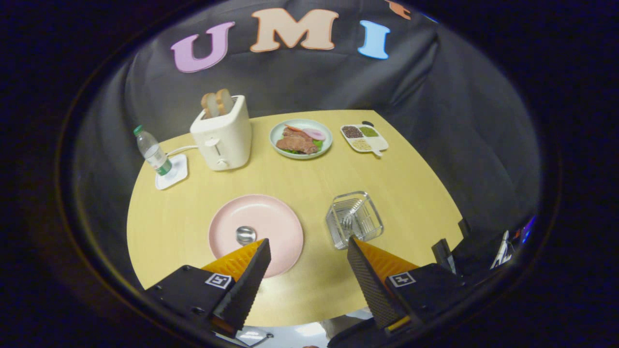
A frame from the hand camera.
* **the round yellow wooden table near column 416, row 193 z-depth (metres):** 0.414
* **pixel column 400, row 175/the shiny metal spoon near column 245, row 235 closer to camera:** shiny metal spoon near column 245, row 235
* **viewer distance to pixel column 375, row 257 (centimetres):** 10.1
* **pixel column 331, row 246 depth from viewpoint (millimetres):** 307
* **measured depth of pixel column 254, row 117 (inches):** 25.8
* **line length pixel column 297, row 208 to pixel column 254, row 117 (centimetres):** 56.5
